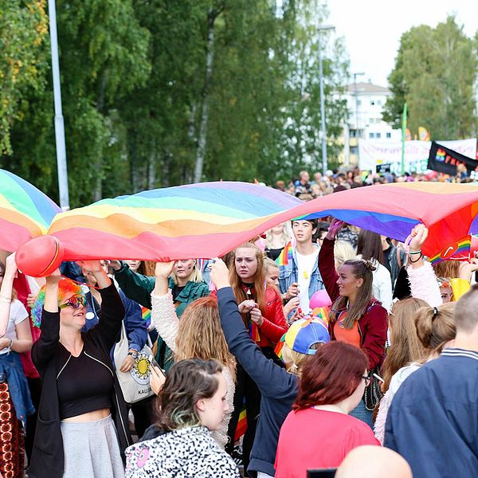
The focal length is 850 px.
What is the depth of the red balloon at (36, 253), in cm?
463.3
